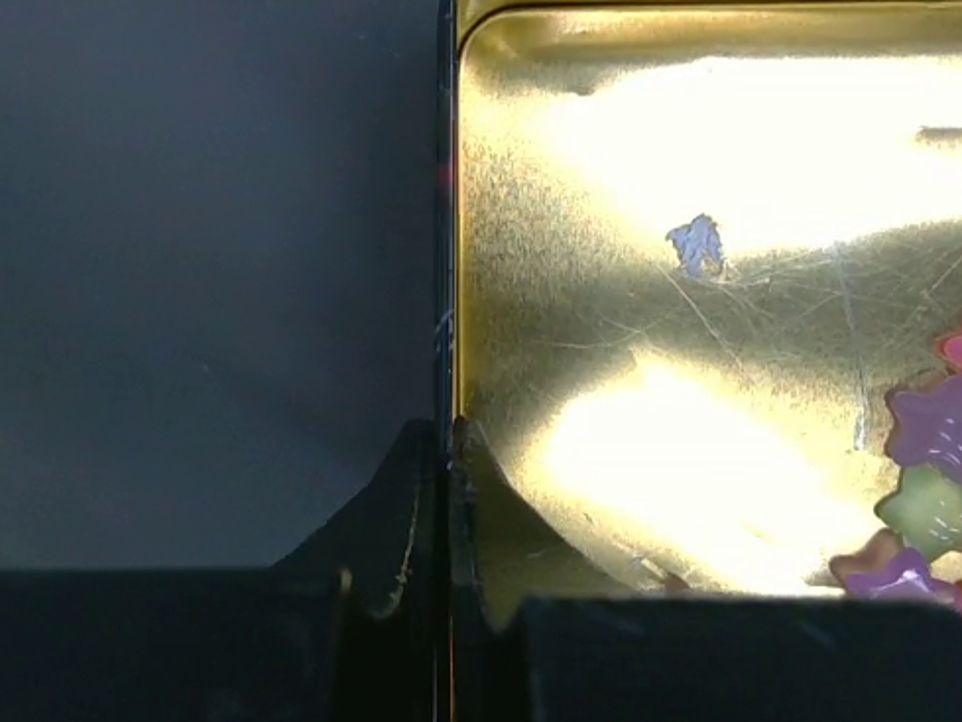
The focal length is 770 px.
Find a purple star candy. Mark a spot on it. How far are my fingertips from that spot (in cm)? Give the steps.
Where the fingertips would meet: at (443, 440), depth ≈ 14.9 cm
Purple star candy: at (943, 429), depth ≈ 16.8 cm
Ahead = object depth - fingertip depth = 16.8 - 14.9 = 1.9 cm
Right of the fingertips ≈ 11.1 cm
Down from the fingertips ≈ 0.0 cm
Distance = √(ahead² + right² + down²) = √(1.9² + 11.1² + 0.0²) = 11.3 cm
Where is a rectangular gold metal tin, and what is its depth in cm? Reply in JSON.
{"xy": [797, 75], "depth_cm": 16.2}
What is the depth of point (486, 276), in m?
0.17
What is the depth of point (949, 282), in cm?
16.6
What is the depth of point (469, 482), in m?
0.11
